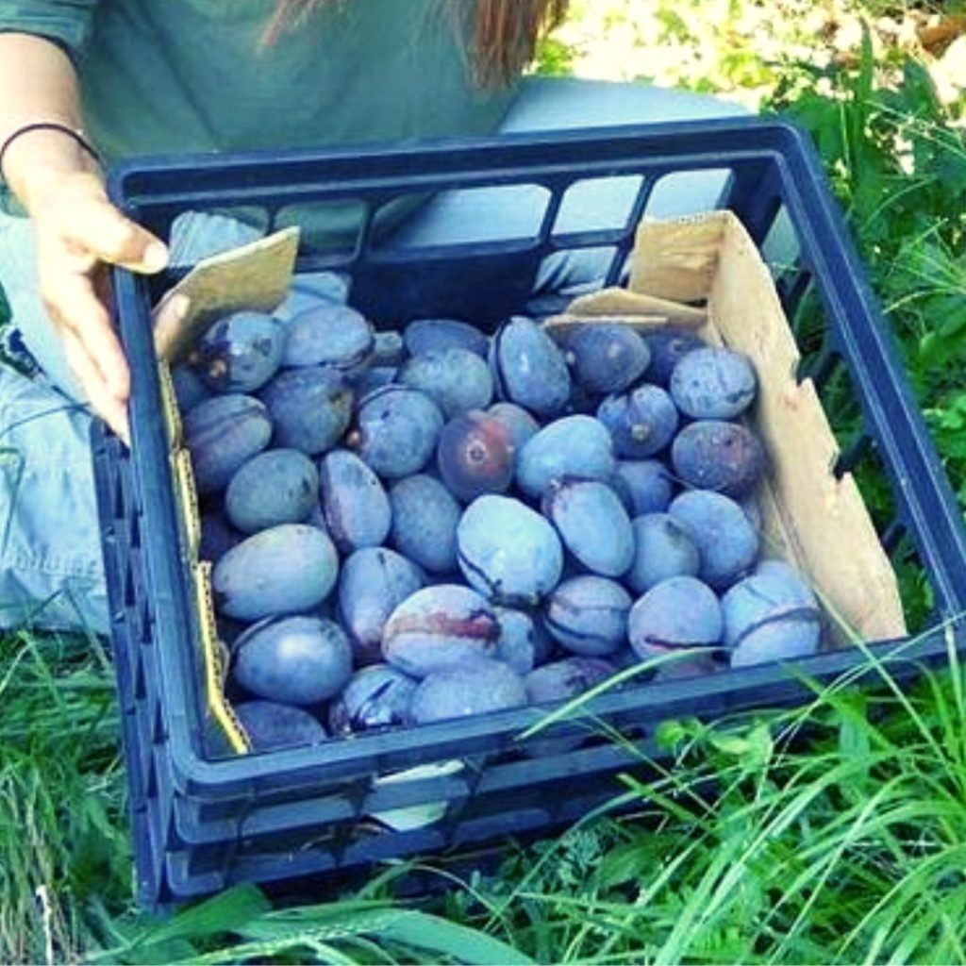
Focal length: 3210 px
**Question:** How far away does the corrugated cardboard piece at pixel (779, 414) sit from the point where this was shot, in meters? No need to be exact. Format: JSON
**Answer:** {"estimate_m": 1.88}

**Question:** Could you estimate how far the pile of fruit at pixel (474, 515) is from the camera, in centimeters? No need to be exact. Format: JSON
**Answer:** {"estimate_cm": 177}

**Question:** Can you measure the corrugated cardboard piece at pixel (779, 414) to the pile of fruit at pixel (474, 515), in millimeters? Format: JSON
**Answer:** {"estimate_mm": 215}

